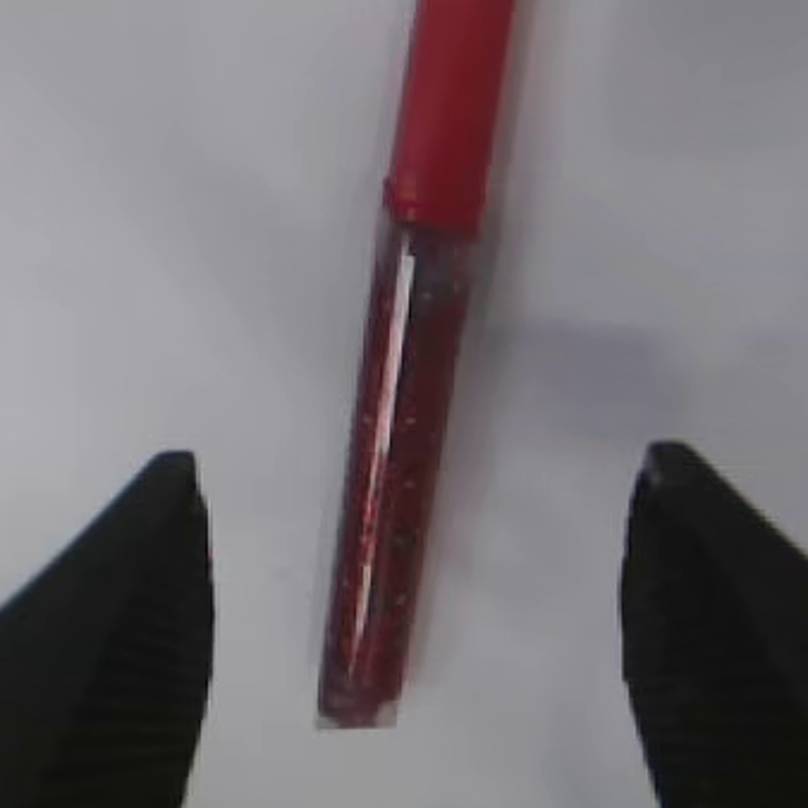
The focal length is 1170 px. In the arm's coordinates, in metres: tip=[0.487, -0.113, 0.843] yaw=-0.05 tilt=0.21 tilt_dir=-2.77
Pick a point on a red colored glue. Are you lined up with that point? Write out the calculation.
Red colored glue: at (441, 166)
Spot straight below the gripper: (466, 265)
Gap right in the picture ≈ -0.004 m
Gap up in the picture ≈ 0.015 m
Picture right, in the arm's axes = (cos(yaw), sin(yaw)) = (cos(-0.05), sin(-0.05)) = (0.999, -0.050)
Picture up, in the arm's axes = (-sin(yaw), cos(yaw)) = (0.050, 0.999)
Move = gap right × picture right + gap up × picture up = -0.004 × (0.999, -0.050) + 0.015 × (0.050, 0.999) = (-0.003, 0.015) m
Goal = tip + move = (0.487, -0.113) + (-0.003, 0.015) = (0.484, -0.098) m
Distance to move = √((-0.003)² + 0.015²) = 0.015 m
Lined up (within 0.02 m)? 0.015 < 0.02, so yes
